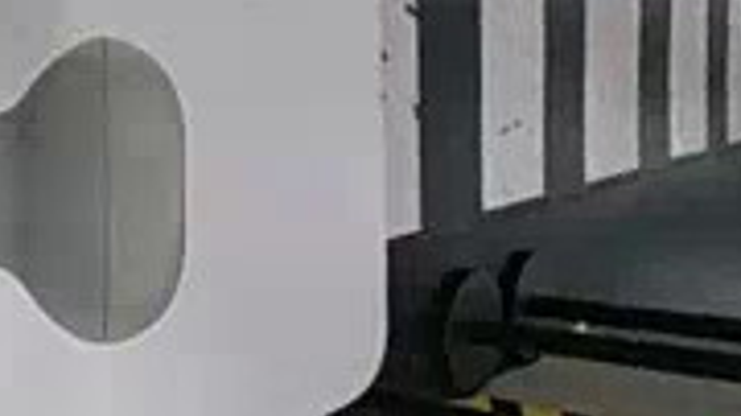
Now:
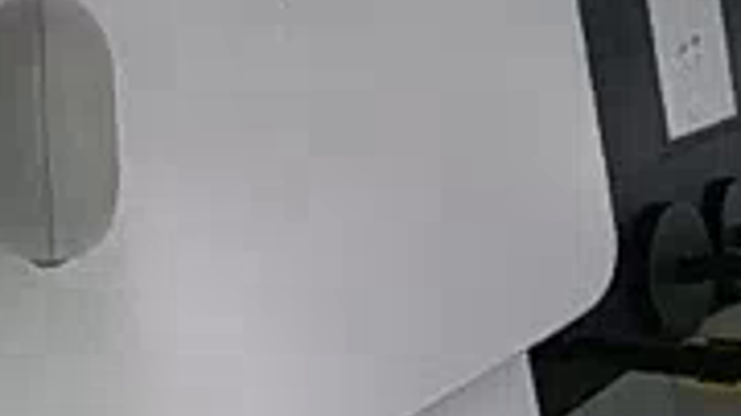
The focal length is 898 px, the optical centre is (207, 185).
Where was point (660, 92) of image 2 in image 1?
[481, 167]
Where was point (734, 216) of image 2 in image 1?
[527, 287]
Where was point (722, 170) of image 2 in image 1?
[524, 244]
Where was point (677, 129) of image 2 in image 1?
[490, 202]
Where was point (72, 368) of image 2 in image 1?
out of view
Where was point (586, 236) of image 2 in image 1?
[363, 340]
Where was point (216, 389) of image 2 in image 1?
out of view
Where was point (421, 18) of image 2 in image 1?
[244, 142]
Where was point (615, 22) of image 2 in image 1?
[450, 98]
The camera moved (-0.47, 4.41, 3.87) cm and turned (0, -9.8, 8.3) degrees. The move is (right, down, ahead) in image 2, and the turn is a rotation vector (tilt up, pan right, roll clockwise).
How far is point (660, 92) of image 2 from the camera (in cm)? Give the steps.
In image 1: (481, 167)
Lens distortion: small
With the camera's turn undone = (481, 167) rotated by (0, 9.8, -8.3) degrees = (653, 112)
Disparity in y = 112 − 92 = 20 px
Pixels from centre = 112 − 185 = -73 px
Depth = (focal length × move down − pixels from centre × move ahead) ÷ disparity = (898 × 4.41 − (-73) × 3.87) ÷ 20 = (3960.18 − (-282.51)) ÷ 20 = 4242.69 ÷ 20 = 212.1 cm
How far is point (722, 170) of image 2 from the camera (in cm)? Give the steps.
In image 1: (524, 244)
Lens distortion: small
With the camera's turn undone = (524, 244) rotated by (0, 9.8, -8.3) degrees = (715, 187)
Disparity in y = 187 − 170 = 17 px
Pixels from centre = 187 − 185 = 2 px
Depth = (focal length × move down − pixels from centre × move ahead) ÷ disparity = (898 × 4.41 − 2 × 3.87) ÷ 17 = (3960.18 − 7.74) ÷ 17 = 3952.44 ÷ 17 = 232.5 cm
